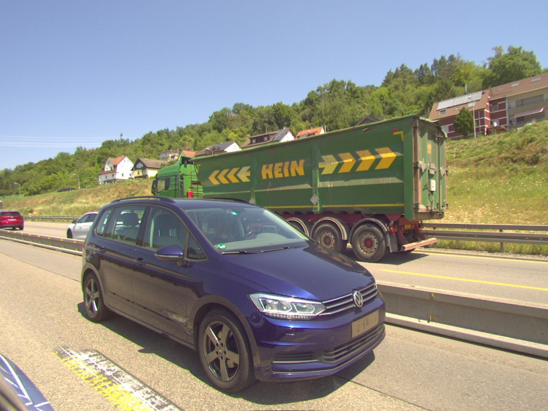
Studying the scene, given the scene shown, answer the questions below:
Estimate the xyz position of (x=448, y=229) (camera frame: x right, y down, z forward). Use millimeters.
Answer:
(4972, 679, 9600)

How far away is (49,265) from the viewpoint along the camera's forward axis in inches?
382

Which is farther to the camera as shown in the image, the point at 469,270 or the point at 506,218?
the point at 506,218

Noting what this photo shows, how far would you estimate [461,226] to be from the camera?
11059 millimetres

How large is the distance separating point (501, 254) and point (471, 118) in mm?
4083

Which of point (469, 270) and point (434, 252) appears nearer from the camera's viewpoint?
point (469, 270)

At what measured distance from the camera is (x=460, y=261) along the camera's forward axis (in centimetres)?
888

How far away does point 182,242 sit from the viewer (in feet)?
19.4

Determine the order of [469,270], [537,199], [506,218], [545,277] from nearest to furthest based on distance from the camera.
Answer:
[545,277], [469,270], [506,218], [537,199]

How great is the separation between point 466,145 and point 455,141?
43.4 inches

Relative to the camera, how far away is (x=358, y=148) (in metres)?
9.53

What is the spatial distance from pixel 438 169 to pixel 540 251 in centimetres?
503

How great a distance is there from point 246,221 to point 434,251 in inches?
299

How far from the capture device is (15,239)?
18095 mm

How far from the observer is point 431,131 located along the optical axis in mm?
7805

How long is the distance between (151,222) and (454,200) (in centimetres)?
688

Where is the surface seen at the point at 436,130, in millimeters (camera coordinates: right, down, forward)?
(3896, -1752, 8077)

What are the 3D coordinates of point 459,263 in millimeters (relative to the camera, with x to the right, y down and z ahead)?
(4880, 1470, 8810)

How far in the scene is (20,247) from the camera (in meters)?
15.5

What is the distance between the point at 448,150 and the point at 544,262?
12.9 ft

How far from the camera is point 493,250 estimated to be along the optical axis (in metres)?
10.6

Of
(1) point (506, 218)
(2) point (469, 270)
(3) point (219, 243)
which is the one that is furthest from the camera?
(1) point (506, 218)

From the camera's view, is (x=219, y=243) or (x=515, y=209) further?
(x=515, y=209)
